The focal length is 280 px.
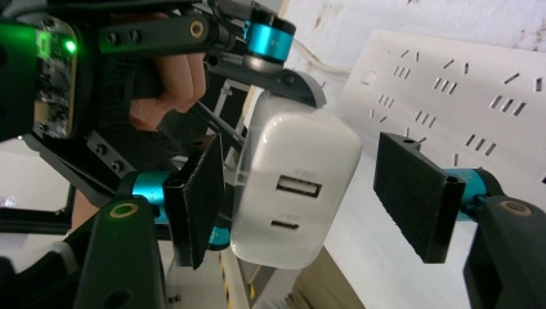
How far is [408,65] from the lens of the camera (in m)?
0.220

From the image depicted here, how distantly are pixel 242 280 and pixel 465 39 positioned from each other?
209.0 cm

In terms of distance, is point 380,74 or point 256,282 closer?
point 380,74

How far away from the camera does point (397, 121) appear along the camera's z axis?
0.219m

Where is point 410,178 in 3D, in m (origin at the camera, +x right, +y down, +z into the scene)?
(0.051, 0.009, 0.103)

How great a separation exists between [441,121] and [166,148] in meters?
0.175

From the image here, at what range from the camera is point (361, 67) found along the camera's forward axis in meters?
0.267

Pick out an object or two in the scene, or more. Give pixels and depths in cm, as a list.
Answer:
- charger [296,168]: 6.7 cm

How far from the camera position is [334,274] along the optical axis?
17.24 inches

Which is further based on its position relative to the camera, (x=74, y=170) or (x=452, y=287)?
(x=452, y=287)

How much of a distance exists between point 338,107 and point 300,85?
21.7 centimetres

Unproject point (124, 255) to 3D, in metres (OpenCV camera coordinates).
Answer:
(-0.035, 0.024, 0.065)

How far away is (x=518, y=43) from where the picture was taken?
0.183 metres

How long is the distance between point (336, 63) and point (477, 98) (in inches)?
7.91

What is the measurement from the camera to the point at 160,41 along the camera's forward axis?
86mm

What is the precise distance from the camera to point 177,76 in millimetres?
153

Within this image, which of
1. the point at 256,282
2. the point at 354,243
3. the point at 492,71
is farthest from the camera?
the point at 256,282

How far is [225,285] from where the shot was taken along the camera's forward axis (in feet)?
7.370
